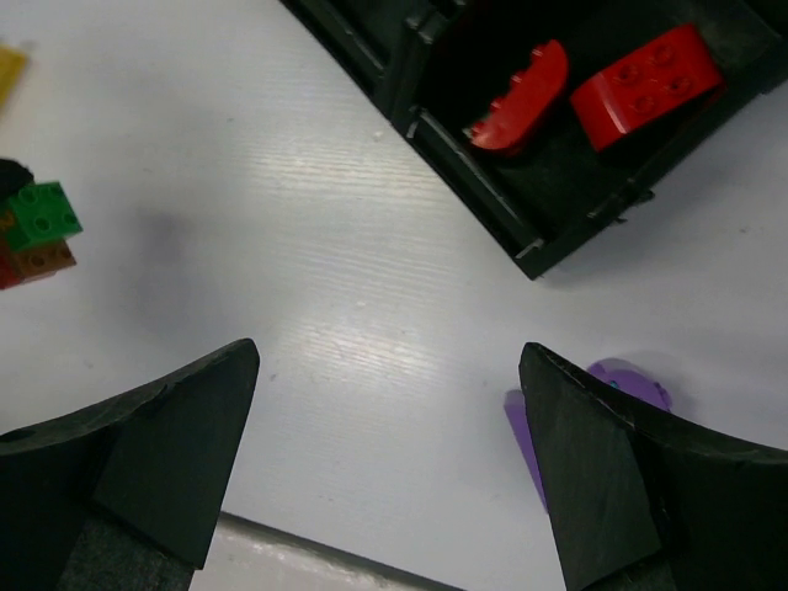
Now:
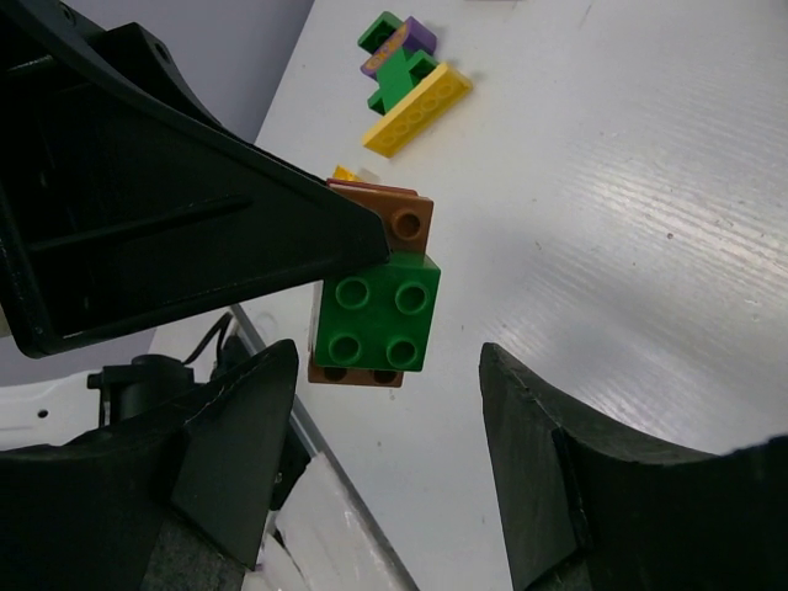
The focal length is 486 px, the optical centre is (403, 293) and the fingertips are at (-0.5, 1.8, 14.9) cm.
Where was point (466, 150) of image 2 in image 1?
[51, 117]
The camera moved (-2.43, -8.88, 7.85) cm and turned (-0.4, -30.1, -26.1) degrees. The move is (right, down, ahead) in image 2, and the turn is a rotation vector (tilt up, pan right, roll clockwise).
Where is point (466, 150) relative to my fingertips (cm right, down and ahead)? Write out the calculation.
Same point in image 1: (51, 117)
Lens distortion: small
With the camera's turn undone = (51, 117) rotated by (0.4, 30.1, 26.1) degrees = (436, 76)
Parallax in y = 76 - 150 = -74 px
Pixels from centre = 76 - 293 = -217 px
Depth = (focal length · move down - pixels from centre · move ahead) / parallax = (486 · (-8.88) - (-217) · 7.85) / (-74) = (-4315.68 - (-1703.45)) / (-74) = -2612.23 / (-74) = 35.3 cm
Right of the camera = (x - centre x) · depth / focal length = (466 - 403) · 35.3 / 486 = 4.6 cm
Down from the camera = (y - centre y) · depth / focal length = (150 - 293) · 35.3 / 486 = -10.4 cm
Offset = (right, down, depth) - fingertips = (4.6, -10.4, 35.3) - (-0.5, 1.8, 14.9) = (5.1, -12.2, 20.4) cm
Between the fingers? no
